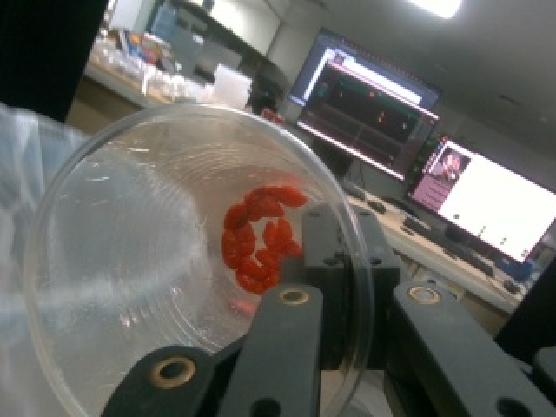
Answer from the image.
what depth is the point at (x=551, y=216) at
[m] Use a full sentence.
The point at (x=551, y=216) is at a depth of 1.521 meters.
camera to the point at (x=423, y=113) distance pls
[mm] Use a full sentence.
Relative to the camera, the point at (x=423, y=113) sits at a depth of 1649 millimeters.
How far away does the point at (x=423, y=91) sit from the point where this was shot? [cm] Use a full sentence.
The point at (x=423, y=91) has a depth from the camera of 363.6 centimeters.
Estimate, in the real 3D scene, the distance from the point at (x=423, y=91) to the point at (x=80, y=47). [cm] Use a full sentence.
Taking depth into account, the point at (x=423, y=91) and the point at (x=80, y=47) are 321.9 centimeters apart.
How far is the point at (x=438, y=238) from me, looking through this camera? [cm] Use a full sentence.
The depth of the point at (x=438, y=238) is 157.6 centimeters.
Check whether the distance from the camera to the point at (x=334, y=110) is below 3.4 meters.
yes
